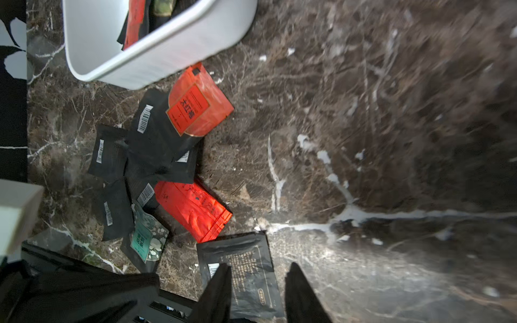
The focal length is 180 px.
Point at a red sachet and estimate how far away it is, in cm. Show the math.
Pixel: (185, 200)
Edges: (177, 220), (205, 190)
Span in pixels = sqrt((205 - 177)^2 + (220 - 190)^2) = 41 px
Actual span ≈ 4.9 cm
Distance = focal length * actual span / span in pixels = 180 * 4.9 / 41 = 21.5 cm
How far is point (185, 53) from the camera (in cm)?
19.0
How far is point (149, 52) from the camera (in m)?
0.176
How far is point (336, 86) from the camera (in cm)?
15.9
